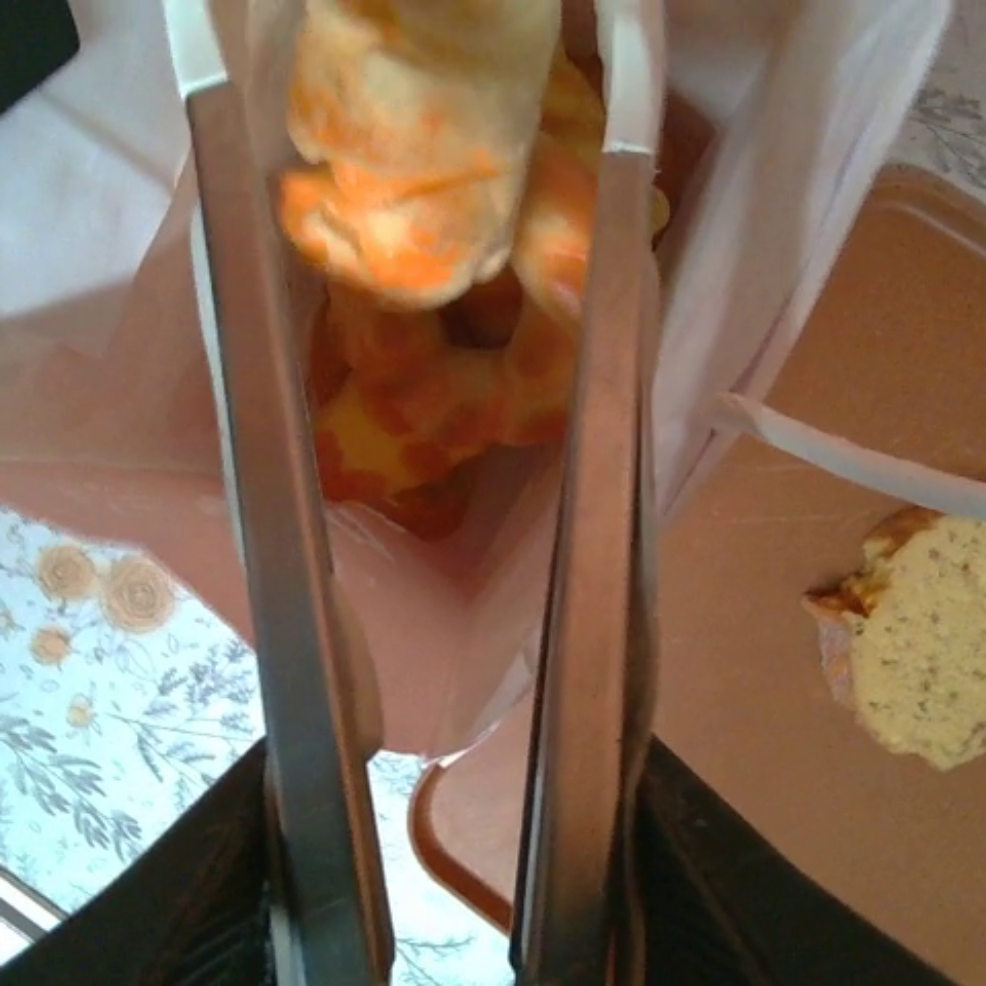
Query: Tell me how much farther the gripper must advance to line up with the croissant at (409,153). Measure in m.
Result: Approximately 0.134 meters.
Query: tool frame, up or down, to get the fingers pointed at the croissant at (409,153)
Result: It's up in the gripper's frame.
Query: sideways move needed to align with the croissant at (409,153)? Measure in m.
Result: My estimate is 0.009 meters to the left.
